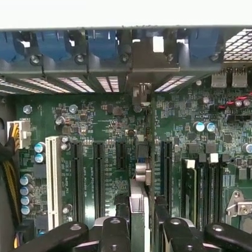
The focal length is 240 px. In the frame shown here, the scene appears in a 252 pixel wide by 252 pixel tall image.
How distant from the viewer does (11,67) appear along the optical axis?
10.8 centimetres

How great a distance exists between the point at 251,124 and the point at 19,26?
0.699ft

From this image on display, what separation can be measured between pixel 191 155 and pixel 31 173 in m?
0.148

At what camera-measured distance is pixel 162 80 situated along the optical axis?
14.0 centimetres

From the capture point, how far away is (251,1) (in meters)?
0.068

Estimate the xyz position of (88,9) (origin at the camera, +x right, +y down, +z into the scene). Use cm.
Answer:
(-1.1, -3.3, 6.7)

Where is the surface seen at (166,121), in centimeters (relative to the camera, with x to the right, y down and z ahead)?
(3.7, -0.4, 21.9)

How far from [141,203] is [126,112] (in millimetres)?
101

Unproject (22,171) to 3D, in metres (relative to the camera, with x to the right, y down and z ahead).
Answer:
(-0.096, 0.041, 0.218)

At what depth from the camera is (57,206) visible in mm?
207

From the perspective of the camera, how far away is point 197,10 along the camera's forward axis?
68 mm

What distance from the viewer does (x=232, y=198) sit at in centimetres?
22.2

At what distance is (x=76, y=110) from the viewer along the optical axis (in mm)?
216

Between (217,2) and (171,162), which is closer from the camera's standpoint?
(217,2)

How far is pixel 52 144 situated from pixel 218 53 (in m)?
0.150

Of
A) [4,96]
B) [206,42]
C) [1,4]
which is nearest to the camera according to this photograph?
[1,4]

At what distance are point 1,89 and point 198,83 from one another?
0.504 ft

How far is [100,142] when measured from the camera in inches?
8.45

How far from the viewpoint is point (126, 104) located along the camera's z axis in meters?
0.218

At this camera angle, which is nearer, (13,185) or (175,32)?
(175,32)

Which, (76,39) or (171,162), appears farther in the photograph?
(171,162)

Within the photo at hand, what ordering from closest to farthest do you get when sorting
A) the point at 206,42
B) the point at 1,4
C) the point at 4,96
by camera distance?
1. the point at 1,4
2. the point at 206,42
3. the point at 4,96

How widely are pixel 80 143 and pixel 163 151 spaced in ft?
0.246
